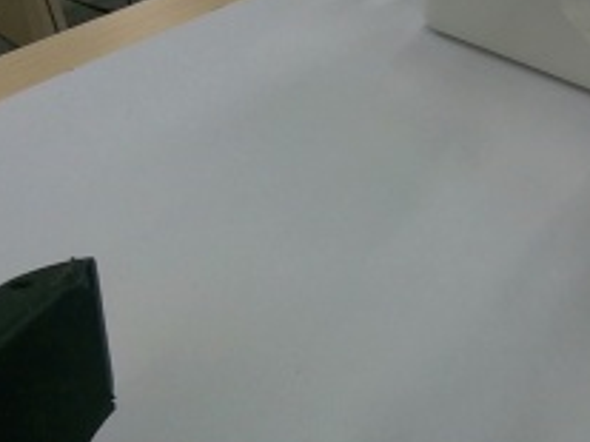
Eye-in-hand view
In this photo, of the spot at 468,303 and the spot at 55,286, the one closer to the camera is the spot at 55,286.
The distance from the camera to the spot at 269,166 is 32cm.
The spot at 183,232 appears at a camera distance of 29cm.
